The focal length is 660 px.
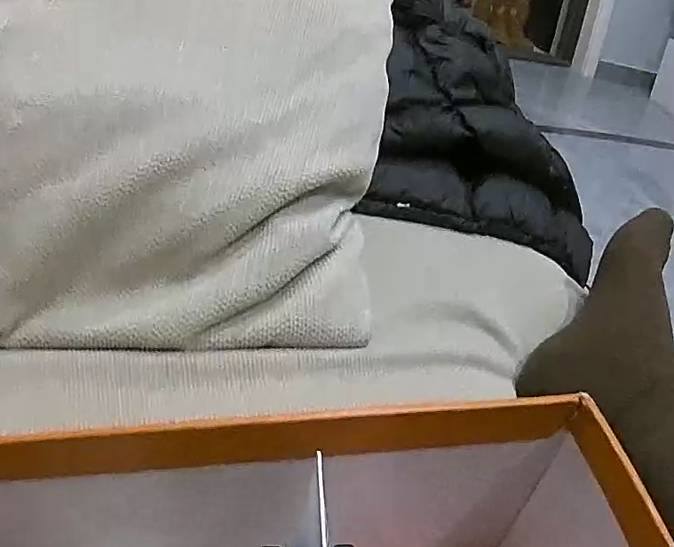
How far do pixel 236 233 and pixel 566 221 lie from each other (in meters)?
0.328

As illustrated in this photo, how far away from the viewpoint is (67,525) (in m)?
0.160

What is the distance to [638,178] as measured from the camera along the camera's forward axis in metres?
1.795

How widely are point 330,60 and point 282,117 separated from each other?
2.28 inches

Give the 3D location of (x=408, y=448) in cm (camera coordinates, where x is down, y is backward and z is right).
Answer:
(4.7, -17.5, 2.0)

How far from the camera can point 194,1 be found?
14.18 inches

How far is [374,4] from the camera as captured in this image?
42.7 centimetres

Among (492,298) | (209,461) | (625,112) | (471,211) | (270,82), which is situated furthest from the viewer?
(625,112)

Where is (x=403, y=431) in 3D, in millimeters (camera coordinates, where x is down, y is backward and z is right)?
(41, -170, 18)

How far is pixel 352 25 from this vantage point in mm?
404

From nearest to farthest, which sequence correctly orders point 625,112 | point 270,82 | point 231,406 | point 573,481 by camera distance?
point 573,481
point 231,406
point 270,82
point 625,112

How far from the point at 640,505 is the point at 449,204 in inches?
13.74

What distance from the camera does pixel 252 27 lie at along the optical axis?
36.8 cm

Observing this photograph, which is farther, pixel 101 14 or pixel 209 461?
pixel 101 14

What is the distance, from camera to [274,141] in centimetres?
35.0

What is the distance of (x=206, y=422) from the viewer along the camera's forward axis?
154 mm

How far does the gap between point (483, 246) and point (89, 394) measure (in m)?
0.300

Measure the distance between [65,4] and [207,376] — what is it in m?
0.225

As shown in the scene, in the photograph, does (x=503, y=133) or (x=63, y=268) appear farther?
(x=503, y=133)

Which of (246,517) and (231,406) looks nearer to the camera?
(246,517)

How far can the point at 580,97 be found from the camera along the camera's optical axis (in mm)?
2294

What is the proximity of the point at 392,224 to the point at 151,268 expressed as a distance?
0.197m

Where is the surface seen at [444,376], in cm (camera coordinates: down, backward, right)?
(5.5, -36.0, 5.9)
